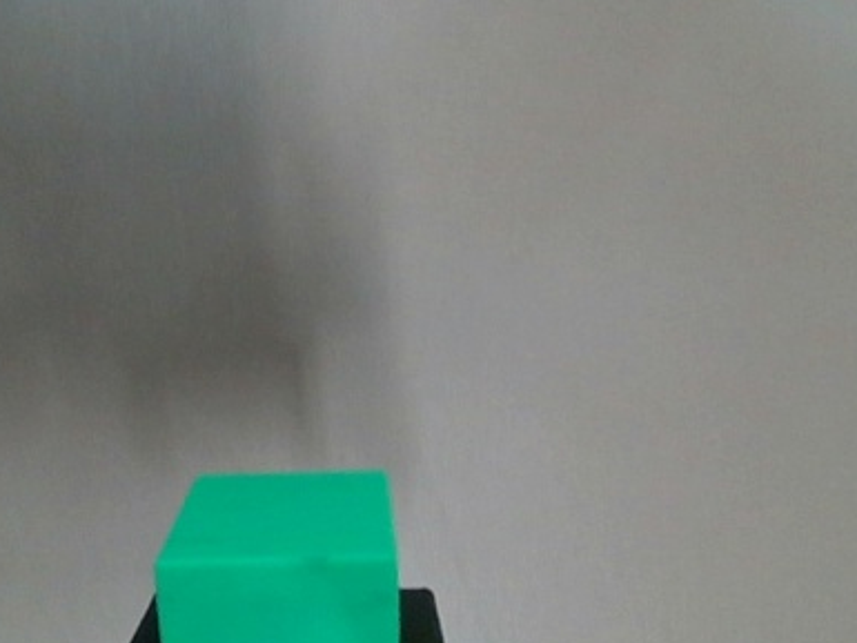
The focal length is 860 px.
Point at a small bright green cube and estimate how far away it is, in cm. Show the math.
Position in the image: (279, 564)
Endpoints: (162, 624), (400, 617)
Span in the image = sqrt((400 - 162)^2 + (624 - 617)^2) = 238 px
Real span ≈ 3.4 cm
Distance from the camera = focal length * real span / span in the image = 860 * 3.4 / 238 = 12.3 cm
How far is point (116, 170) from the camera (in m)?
0.23
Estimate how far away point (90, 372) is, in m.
0.23
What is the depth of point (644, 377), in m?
0.26
